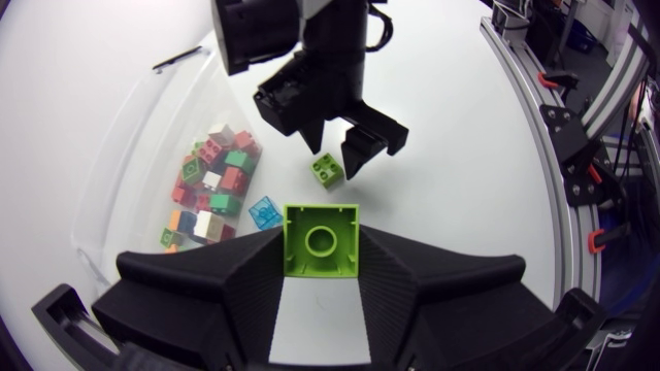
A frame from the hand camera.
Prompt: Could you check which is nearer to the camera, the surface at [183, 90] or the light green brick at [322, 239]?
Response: The light green brick at [322, 239]

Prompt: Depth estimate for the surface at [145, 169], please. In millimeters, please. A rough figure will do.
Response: 288mm

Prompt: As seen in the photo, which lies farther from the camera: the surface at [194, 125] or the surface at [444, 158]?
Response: The surface at [444, 158]

